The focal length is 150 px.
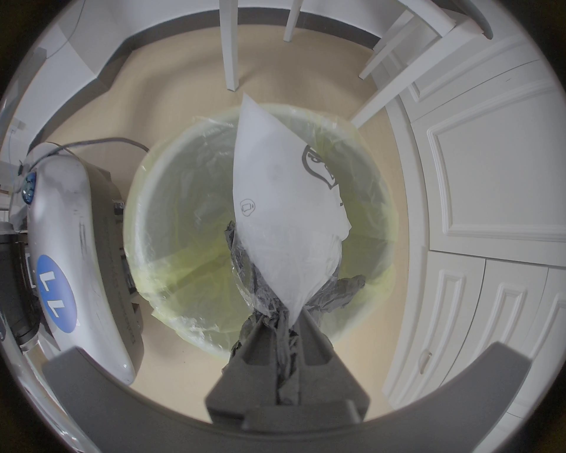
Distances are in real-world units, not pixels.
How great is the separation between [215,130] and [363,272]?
186 mm

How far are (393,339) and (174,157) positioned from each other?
0.80 m

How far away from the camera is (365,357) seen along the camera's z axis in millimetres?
413

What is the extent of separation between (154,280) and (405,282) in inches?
25.80

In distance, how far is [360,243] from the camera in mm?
151

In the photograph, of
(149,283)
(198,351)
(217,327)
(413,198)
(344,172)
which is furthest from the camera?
(413,198)

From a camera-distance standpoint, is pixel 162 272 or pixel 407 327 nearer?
pixel 162 272

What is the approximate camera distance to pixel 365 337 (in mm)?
408

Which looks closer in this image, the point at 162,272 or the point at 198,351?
the point at 162,272

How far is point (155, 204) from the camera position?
0.09 metres

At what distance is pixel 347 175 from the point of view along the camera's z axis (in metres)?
0.14

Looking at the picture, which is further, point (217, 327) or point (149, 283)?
point (217, 327)

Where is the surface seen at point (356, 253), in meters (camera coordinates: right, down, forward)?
(0.080, 0.029, 0.154)

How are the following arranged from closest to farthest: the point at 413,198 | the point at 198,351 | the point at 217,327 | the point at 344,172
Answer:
the point at 217,327 → the point at 344,172 → the point at 198,351 → the point at 413,198

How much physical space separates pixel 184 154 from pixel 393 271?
0.21 m

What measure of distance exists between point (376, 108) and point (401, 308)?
0.63m

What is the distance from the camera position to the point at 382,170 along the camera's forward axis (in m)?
0.41

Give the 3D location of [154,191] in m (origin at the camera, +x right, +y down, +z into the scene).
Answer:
(-0.094, -0.026, 0.090)

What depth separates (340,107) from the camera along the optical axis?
1.254 ft

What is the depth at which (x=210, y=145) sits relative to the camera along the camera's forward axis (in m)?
0.11

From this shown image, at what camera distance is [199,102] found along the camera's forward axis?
310 mm

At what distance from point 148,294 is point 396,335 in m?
0.76

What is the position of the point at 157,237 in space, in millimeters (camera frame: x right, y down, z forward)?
(-99, 8, 99)
